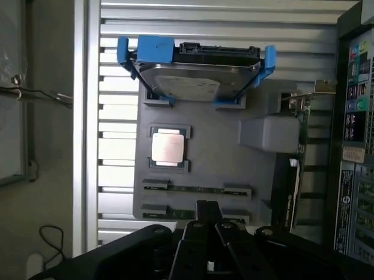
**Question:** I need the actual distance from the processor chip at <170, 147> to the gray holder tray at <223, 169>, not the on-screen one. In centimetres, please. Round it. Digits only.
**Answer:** 8

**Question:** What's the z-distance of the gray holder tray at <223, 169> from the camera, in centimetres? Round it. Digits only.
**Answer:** 33

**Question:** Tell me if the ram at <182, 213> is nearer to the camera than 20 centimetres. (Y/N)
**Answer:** N

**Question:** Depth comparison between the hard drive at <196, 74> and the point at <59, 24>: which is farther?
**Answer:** point at <59, 24>

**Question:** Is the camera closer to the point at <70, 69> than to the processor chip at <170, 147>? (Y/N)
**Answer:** N

